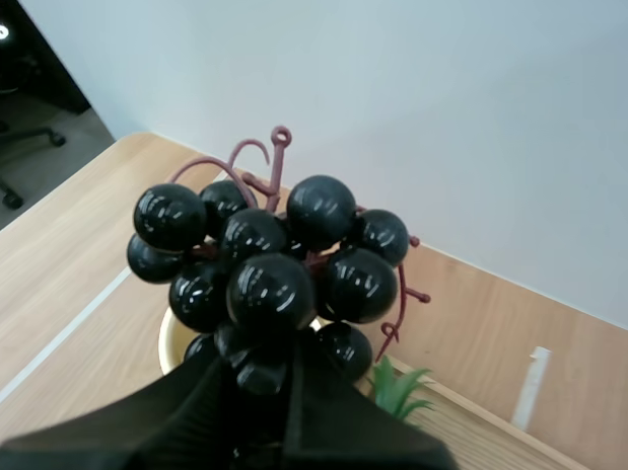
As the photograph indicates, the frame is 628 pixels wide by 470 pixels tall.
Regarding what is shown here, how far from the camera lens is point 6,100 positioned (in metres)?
2.022

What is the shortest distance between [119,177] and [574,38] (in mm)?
576

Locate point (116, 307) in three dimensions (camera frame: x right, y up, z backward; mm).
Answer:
(-231, -85, -455)

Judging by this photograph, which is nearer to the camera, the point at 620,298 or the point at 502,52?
the point at 502,52

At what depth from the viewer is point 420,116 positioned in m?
0.338

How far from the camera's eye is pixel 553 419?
34.2 cm

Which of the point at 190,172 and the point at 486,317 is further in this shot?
the point at 190,172

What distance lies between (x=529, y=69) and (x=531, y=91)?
1.7cm

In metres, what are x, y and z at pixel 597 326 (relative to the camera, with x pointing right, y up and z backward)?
(0.281, -0.091, -0.387)

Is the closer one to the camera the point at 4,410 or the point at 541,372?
the point at 541,372

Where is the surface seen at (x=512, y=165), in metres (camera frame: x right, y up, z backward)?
(0.163, 0.057, -0.322)

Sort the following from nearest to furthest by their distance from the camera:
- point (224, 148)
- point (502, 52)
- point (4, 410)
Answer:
point (502, 52), point (4, 410), point (224, 148)

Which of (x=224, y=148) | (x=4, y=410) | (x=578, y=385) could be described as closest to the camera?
(x=578, y=385)

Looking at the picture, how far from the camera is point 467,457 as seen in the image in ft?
1.062

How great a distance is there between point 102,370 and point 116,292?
9.5 centimetres

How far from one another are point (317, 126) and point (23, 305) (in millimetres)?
410

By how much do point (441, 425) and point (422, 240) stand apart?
0.204m

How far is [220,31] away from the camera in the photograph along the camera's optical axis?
1.304ft

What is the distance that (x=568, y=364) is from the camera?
36.9cm

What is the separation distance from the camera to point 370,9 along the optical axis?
0.292 meters

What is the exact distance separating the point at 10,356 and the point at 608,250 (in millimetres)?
604

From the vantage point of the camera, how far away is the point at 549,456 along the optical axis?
1.006 feet

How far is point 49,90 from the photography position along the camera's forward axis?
1877mm
